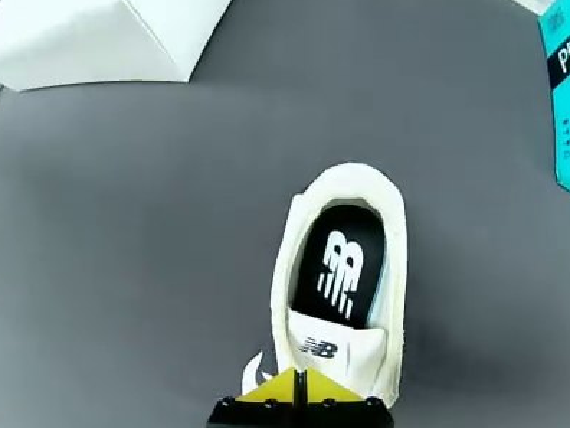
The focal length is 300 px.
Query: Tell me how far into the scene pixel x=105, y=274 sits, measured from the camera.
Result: 266 mm
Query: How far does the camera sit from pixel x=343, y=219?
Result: 214 mm
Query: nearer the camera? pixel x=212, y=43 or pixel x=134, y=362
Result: pixel x=134, y=362
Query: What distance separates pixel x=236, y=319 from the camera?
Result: 247 mm
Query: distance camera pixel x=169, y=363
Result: 247 mm
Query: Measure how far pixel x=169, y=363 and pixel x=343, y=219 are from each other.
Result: 207 mm
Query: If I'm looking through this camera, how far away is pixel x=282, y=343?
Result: 153 mm
